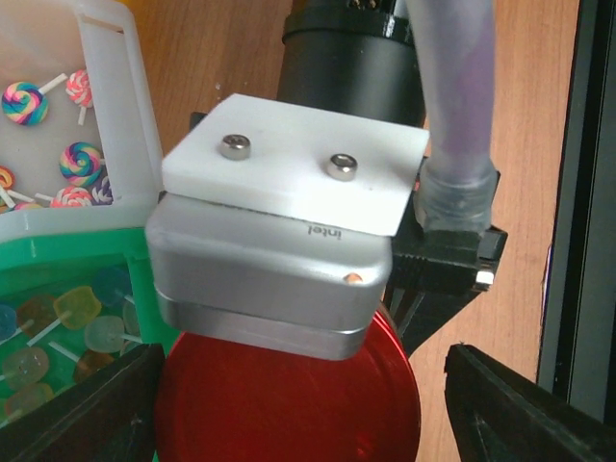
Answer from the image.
### Which side of centre, left or right, is the only one the part of the white plastic bin at (50, 38) is present in? Format: JSON
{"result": "left"}

### If the white plastic bin at (50, 38) were pushed directly toward the centre of the photo, which way would it move in the image, right or left? Format: JSON
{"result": "right"}

